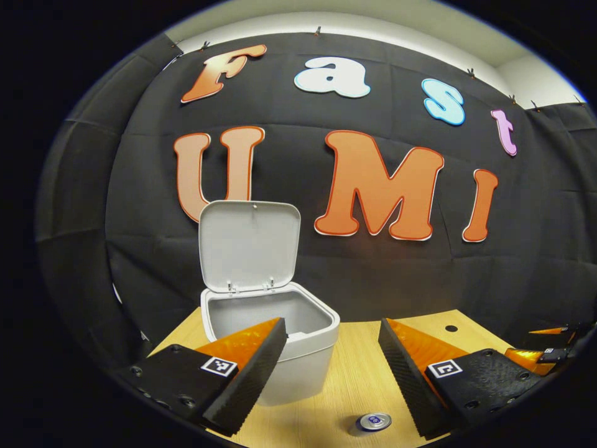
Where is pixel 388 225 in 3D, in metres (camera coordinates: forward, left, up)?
(0.513, -0.248, -0.004)

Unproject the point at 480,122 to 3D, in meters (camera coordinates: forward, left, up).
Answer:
(0.429, -0.681, 0.473)

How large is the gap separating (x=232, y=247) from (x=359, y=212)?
0.333m

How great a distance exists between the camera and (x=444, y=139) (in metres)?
0.453

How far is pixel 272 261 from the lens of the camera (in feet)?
1.335

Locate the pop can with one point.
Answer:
(374,422)

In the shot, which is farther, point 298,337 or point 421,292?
point 421,292

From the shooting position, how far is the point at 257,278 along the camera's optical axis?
1.306 feet

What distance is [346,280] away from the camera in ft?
1.858

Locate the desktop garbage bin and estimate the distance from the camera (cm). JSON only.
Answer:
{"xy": [300, 348], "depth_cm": 22.8}

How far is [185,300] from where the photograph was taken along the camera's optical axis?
640 millimetres

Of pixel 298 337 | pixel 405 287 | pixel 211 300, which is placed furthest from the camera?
pixel 405 287

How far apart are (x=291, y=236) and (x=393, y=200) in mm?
301

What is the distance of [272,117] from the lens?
471 millimetres

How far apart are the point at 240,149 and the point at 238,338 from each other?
50.0cm

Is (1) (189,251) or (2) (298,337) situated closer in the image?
(2) (298,337)

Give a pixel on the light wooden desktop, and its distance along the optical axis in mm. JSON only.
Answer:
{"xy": [362, 374], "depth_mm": 365}

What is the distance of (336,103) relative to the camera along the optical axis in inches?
17.90

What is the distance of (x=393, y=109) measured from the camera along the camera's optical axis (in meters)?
0.447

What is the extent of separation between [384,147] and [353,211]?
22.1 cm
